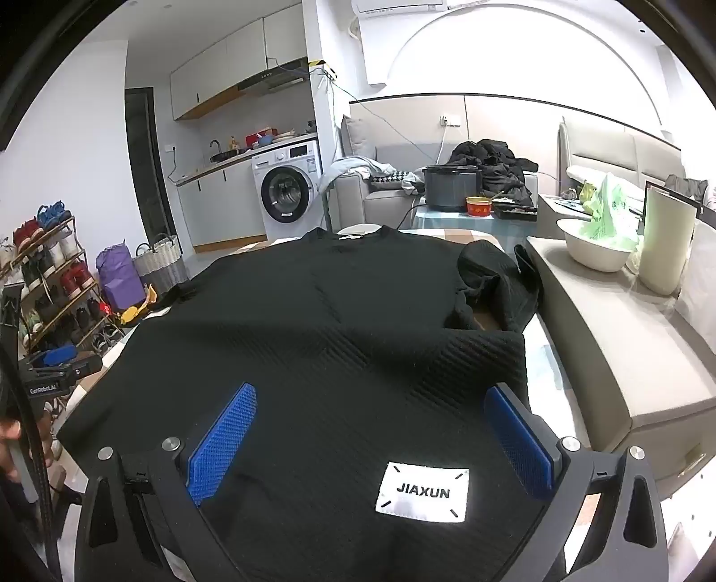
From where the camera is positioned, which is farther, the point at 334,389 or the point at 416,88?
the point at 416,88

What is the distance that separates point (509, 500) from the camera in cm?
13.0

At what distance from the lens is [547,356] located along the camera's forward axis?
0.258 meters

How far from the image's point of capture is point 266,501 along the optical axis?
14.6 cm

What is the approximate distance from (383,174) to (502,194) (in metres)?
1.348

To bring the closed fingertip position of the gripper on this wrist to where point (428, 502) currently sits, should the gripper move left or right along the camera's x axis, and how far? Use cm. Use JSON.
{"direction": "right", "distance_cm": 3.8}

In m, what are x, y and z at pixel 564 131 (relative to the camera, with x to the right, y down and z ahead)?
(2.214, -1.973, 2.009)

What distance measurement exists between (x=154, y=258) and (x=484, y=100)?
3333mm

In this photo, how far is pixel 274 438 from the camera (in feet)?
0.639

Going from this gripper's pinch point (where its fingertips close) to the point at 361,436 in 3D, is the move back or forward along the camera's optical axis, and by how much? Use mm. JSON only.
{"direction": "forward", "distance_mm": 65}

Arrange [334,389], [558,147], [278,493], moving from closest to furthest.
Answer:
[278,493], [334,389], [558,147]

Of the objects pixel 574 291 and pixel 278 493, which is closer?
pixel 278 493

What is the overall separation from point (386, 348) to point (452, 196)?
4.560 ft

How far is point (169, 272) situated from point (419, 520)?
192.5cm

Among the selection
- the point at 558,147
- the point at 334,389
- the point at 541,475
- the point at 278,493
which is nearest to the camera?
the point at 541,475

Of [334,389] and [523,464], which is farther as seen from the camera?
[334,389]

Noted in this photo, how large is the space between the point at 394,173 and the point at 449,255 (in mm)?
2343

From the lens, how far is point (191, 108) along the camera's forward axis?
81.74 inches

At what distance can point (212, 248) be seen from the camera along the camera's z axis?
3.052 meters

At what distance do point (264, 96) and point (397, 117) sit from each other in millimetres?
1574

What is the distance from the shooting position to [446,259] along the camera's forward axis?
1.532 feet

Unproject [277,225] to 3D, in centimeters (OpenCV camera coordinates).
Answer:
(-96.8, -86.9, 273.3)

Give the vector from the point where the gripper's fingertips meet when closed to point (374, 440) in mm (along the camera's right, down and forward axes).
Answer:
(4, 65, 62)

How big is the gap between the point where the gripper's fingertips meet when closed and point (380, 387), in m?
0.111

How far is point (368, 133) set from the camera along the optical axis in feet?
8.258

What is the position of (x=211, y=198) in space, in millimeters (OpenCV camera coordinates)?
(-1899, -1314, 2752)

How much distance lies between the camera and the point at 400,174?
7.755ft
